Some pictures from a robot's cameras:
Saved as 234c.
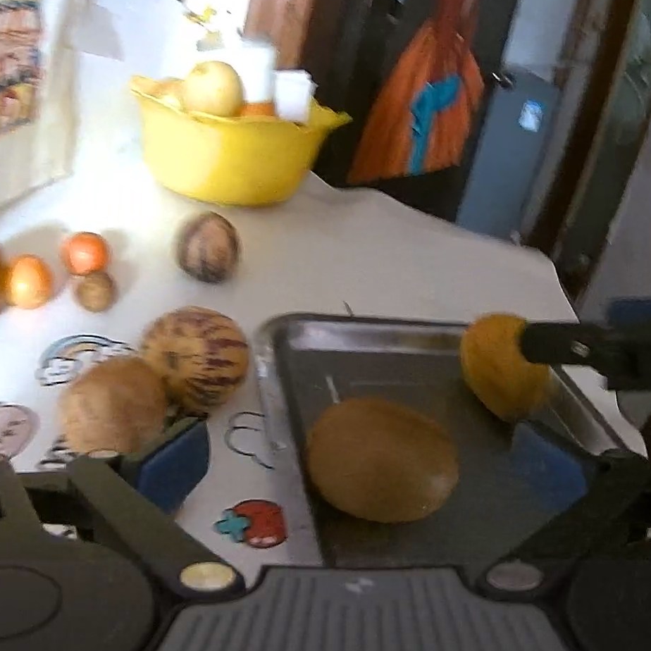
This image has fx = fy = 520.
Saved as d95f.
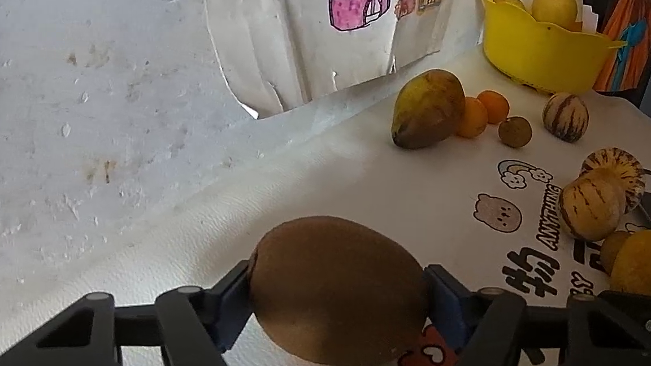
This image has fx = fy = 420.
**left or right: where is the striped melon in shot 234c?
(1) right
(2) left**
2

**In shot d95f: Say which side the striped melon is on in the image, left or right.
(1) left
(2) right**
2

